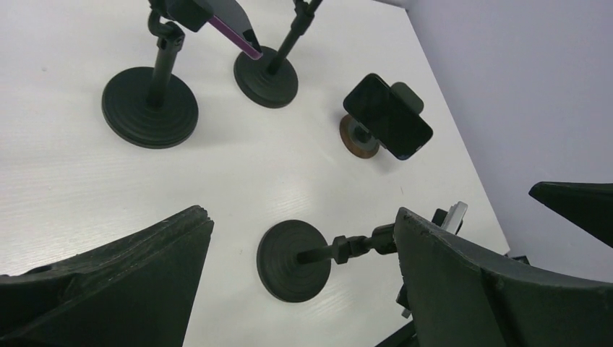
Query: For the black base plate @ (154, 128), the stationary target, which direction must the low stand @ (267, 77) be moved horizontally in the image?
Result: left
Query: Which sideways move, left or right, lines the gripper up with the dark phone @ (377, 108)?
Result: right
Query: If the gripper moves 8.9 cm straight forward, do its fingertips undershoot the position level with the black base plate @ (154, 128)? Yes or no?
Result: yes
